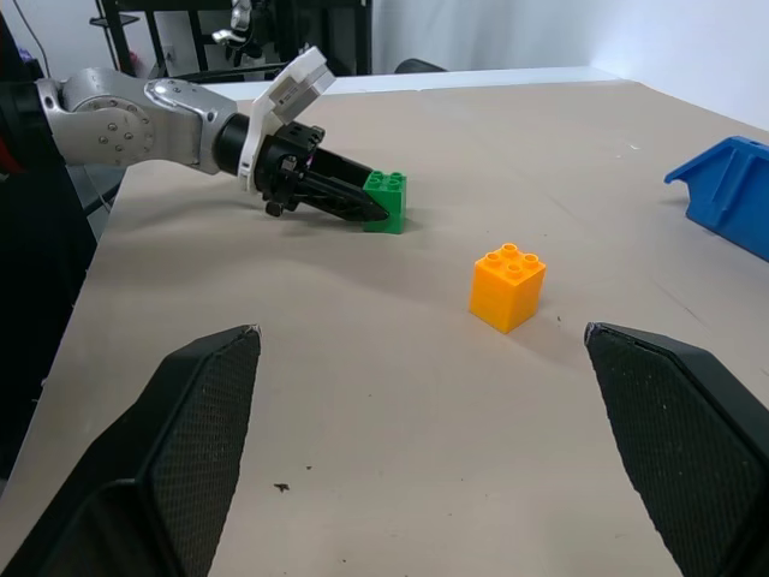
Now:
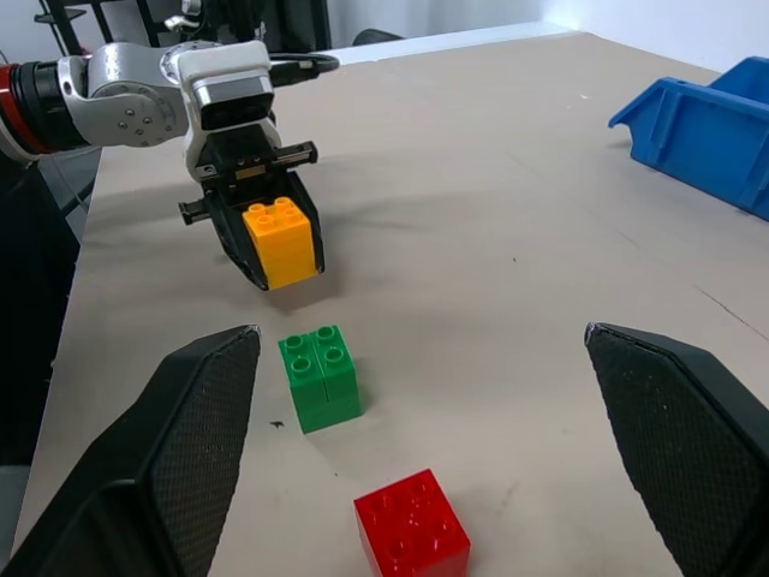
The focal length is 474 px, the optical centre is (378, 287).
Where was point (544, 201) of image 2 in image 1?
[593, 254]
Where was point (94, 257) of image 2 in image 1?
[107, 265]
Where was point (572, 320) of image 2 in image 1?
hidden
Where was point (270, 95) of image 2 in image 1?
moved
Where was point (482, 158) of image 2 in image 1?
[526, 200]
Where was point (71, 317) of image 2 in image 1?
[73, 329]
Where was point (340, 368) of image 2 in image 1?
moved
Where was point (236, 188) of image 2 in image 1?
moved
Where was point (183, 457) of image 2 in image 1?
on the gripper
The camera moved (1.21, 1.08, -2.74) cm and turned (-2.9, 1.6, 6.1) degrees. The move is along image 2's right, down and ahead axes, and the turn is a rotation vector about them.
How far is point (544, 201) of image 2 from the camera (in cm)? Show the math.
In image 1: (593, 254)
Lens distortion: small
Without the rotation = (593, 254) rotated by (2.9, -1.6, -6.1) degrees = (573, 208)
Shift in x = 573 - 544 = 29 px
Pixels from centre = 573 - 378 = 195 px
Depth = (focal length · move right - pixels from centre · move ahead) / shift = (474 · 1.21 - 195 · (-2.74)) / 29 = (573.54 - (-534.3)) / 29 = 1107.84 / 29 = 38.2 cm
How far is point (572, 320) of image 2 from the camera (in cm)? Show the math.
In image 1: hidden, so can't triangulate
Depth by eye ≈ 28.0 cm
